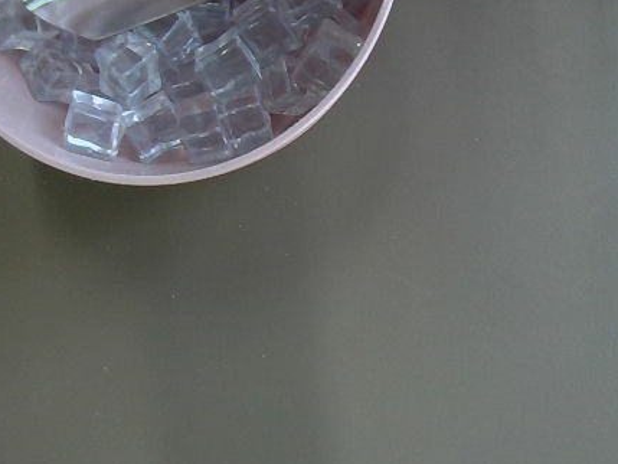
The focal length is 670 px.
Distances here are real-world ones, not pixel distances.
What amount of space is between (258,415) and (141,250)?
0.352 feet

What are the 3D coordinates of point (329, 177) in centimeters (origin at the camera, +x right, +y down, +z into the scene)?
(1.0, -2.8, 34.6)

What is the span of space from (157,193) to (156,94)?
68 millimetres

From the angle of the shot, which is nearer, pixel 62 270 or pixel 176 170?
pixel 176 170

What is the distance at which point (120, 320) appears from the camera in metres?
0.357

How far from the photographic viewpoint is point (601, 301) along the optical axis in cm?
32.7

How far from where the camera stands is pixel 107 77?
0.987ft

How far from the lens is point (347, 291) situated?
0.343 meters

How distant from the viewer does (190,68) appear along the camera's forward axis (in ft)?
0.999

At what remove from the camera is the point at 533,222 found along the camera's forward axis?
1.090 feet

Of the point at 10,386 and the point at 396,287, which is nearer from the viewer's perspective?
the point at 396,287

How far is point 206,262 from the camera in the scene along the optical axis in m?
0.353

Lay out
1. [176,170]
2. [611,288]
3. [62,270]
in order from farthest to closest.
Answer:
[62,270] > [611,288] > [176,170]

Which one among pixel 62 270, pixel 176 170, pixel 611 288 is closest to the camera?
pixel 176 170

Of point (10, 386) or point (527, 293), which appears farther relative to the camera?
point (10, 386)

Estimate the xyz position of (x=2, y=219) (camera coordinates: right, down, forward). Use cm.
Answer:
(-16.6, -0.6, 36.7)

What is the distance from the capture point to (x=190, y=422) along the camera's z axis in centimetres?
35.1

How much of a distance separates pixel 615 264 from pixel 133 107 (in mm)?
243

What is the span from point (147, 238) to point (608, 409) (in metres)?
0.253

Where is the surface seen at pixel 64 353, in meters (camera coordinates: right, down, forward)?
(-0.132, 0.066, 0.361)

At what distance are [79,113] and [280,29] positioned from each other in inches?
3.71

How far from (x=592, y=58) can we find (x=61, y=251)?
0.960 feet

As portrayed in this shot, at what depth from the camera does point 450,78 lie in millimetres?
340
